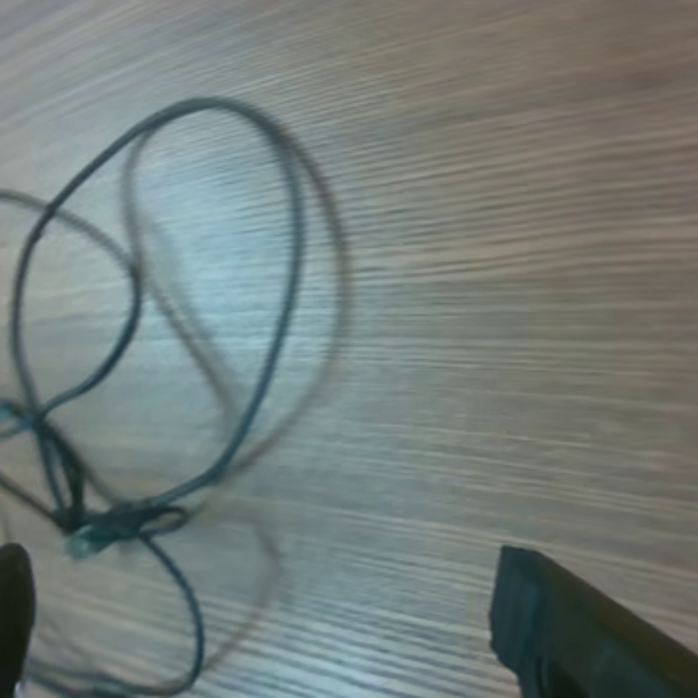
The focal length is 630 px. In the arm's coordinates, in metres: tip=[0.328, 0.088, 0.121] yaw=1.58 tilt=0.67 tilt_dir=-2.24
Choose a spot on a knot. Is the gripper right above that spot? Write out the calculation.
Knot: at (134, 522)
Going straight down, the gripper lands at: (486, 446)
Offset right in the picture ≈ -0.160 m
Offset up in the picture ≈ -0.054 m
Picture right, in the arm's axes = (cos(yaw), sin(yaw)) = (cos(1.58), sin(1.58)) = (-0.009, 1.000)
Picture up, in the arm's axes = (-sin(yaw), cos(yaw)) = (-1.000, -0.009)
Move = offset right × picture right + offset up × picture up = -0.160 × (-0.009, 1.000) + (-0.054) × (-1.000, -0.009) = (0.055, -0.160) m
Goal = tip + move = (0.328, 0.088) + (0.055, -0.160) = (0.383, -0.072) m
Distance to move = √(0.055² + (-0.160)²) = 0.169 m
Lined up (within 0.02 m)? 0.169 ≥ 0.02, so no
